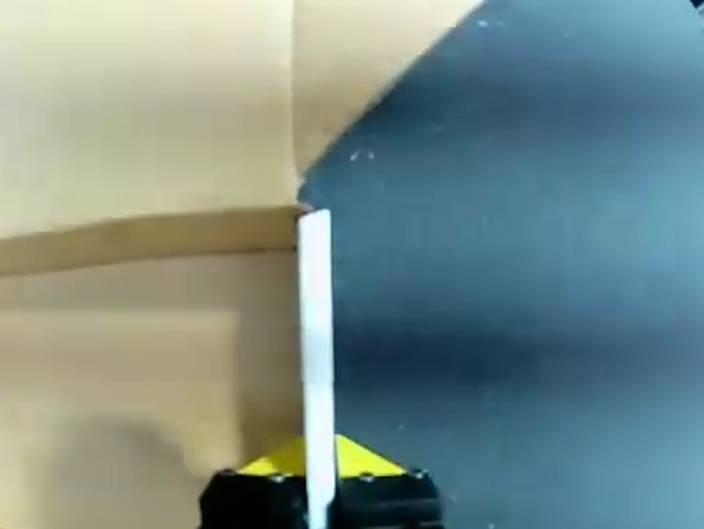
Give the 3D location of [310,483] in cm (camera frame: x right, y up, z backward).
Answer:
(-0.8, -4.6, -6.4)

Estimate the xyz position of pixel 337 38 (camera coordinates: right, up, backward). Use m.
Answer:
(-0.003, 0.087, -0.116)

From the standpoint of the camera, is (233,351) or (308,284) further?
(233,351)

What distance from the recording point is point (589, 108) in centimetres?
12.8

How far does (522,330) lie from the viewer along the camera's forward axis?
0.114m

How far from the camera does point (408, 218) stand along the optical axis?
0.113 metres

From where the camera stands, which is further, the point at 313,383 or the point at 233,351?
the point at 233,351

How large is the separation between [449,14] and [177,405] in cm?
18.5

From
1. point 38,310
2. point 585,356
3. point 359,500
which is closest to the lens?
point 359,500

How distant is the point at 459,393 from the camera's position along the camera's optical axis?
0.360 feet

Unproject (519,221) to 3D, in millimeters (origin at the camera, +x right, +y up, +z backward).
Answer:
(60, 16, -117)

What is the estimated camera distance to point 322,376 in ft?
0.222

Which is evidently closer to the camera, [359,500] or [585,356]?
[359,500]

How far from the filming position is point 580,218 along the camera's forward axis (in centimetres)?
12.1

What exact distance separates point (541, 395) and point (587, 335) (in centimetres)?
3.1

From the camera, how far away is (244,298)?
10.2 centimetres

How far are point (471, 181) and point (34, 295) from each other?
166 mm

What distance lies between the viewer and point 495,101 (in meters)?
0.121

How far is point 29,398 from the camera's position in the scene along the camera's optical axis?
0.294ft

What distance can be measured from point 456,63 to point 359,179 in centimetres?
6.6

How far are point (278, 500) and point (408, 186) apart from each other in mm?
97

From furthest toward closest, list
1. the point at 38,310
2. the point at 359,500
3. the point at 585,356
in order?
the point at 585,356, the point at 38,310, the point at 359,500
